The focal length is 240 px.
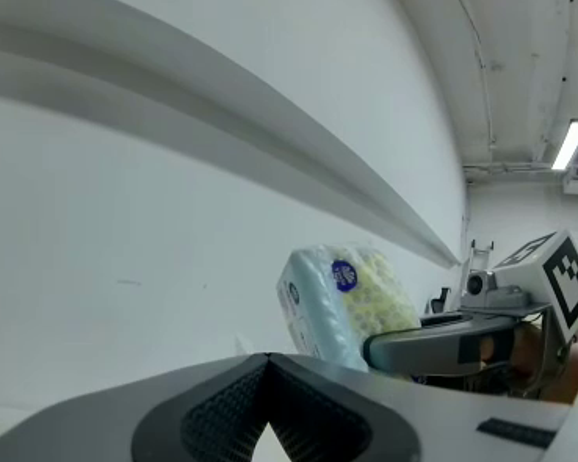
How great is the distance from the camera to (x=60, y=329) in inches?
11.66

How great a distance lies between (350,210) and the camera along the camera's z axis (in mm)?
980

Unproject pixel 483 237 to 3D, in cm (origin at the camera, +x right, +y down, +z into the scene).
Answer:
(340.0, 7.9, 356.8)

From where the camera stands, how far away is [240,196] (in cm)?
58.6

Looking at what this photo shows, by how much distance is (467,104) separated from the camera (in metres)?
2.22

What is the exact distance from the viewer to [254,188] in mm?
617

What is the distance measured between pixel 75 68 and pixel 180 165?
0.959 feet

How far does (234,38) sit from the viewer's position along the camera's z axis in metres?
0.37

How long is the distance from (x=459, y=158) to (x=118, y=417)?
4.24 m

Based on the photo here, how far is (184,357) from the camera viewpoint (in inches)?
18.82

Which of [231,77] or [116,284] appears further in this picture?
[231,77]

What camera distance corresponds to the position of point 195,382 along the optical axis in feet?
0.24

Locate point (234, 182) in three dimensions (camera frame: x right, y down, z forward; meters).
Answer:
(-0.134, -0.121, 0.569)

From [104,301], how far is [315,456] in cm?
46.8

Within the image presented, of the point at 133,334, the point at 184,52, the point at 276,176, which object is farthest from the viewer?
the point at 276,176

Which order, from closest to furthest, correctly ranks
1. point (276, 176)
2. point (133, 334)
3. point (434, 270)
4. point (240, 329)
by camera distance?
point (133, 334)
point (240, 329)
point (276, 176)
point (434, 270)

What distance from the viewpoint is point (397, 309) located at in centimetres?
16.1

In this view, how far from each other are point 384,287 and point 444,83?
2.91m

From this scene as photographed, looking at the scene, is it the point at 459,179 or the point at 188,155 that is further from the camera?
the point at 459,179

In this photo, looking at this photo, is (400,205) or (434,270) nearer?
(400,205)

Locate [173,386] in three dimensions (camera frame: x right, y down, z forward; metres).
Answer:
(-0.040, 0.055, 0.068)

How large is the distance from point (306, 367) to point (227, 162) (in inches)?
21.14

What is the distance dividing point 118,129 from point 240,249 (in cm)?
38.7
